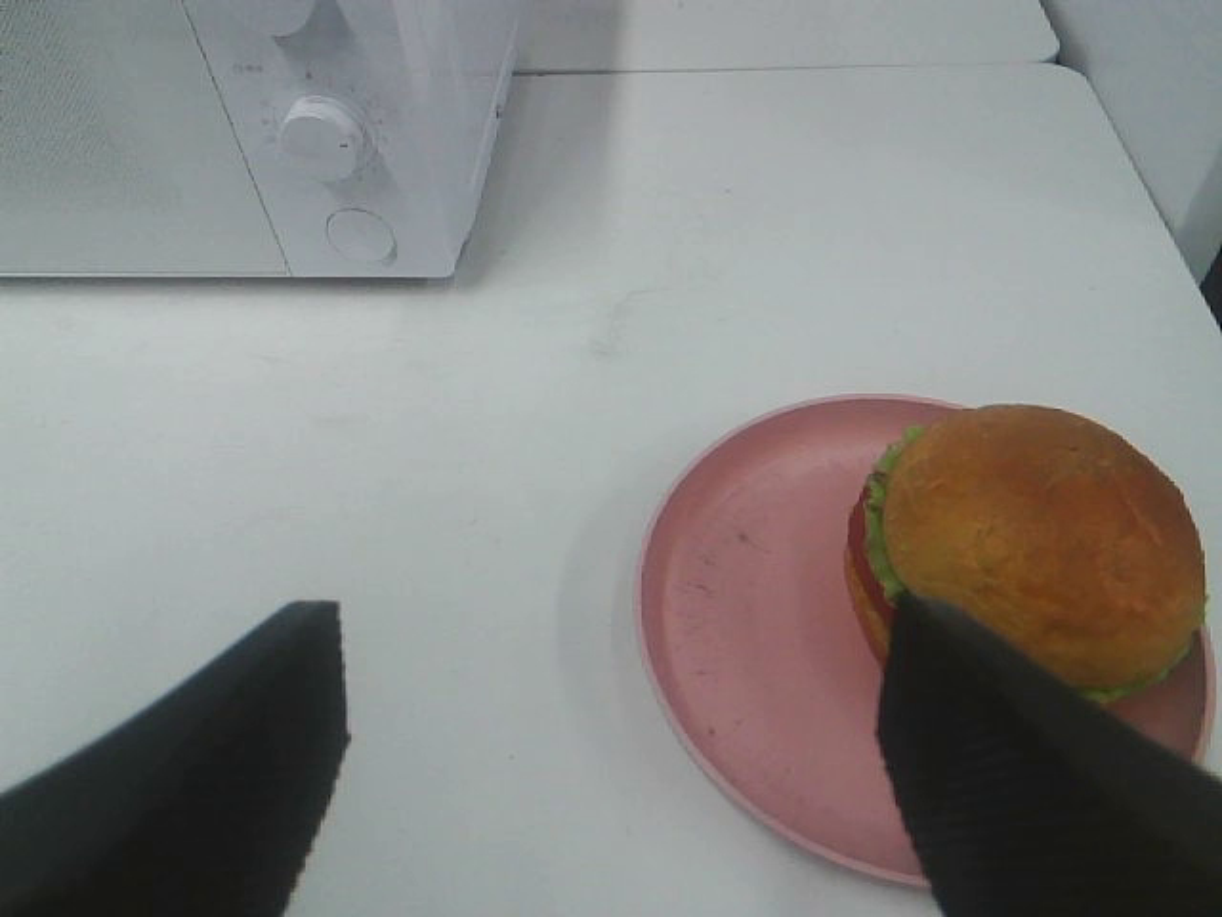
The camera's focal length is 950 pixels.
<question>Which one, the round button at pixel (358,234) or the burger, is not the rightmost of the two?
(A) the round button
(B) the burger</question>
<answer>(A) the round button</answer>
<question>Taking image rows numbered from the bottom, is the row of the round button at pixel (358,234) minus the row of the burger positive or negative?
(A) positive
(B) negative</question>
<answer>(A) positive</answer>
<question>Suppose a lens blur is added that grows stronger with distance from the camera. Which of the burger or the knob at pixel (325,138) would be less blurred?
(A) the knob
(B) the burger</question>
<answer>(B) the burger</answer>
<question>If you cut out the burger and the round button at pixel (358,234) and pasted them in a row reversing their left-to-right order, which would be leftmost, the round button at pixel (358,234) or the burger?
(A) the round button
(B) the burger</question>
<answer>(B) the burger</answer>
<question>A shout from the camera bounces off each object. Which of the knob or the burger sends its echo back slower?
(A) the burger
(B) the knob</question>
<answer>(B) the knob</answer>
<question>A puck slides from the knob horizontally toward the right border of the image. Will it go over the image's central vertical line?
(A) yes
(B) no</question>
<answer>(A) yes</answer>
